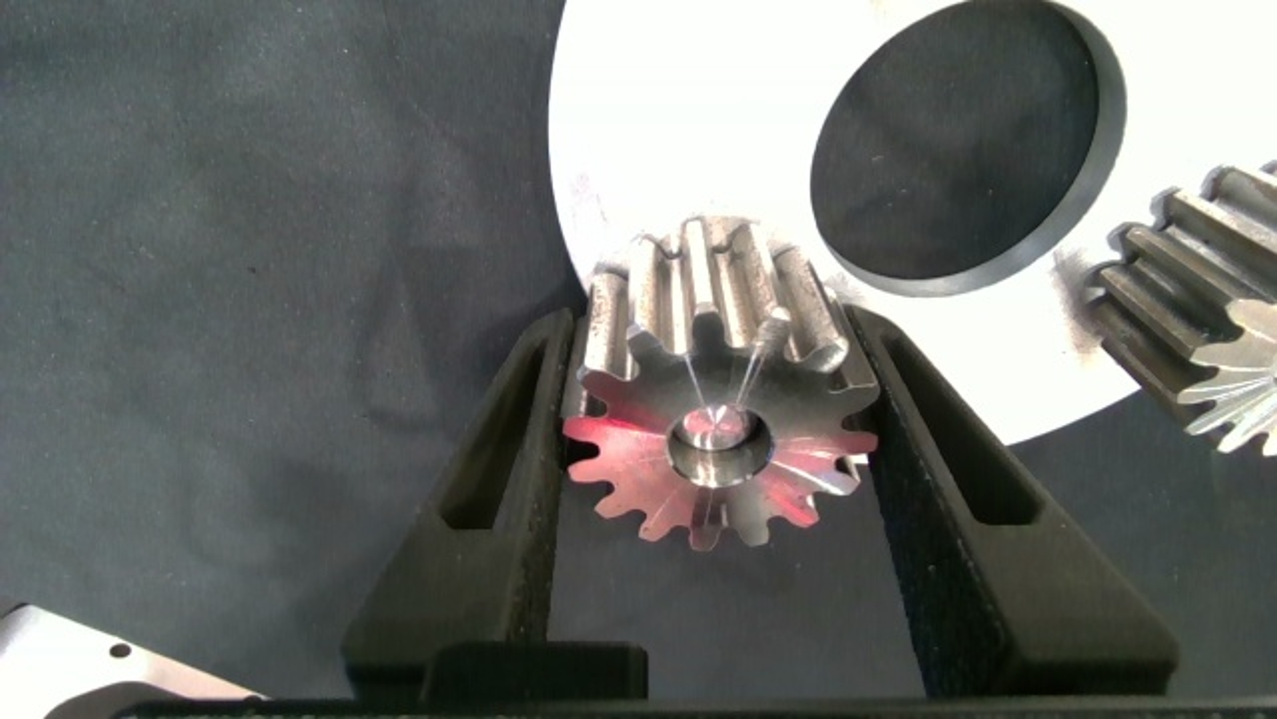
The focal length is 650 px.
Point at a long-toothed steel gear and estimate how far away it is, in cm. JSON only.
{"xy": [1186, 306], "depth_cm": 10.3}
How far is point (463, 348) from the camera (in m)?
0.140
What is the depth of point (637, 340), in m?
0.091
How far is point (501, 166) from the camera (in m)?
0.117
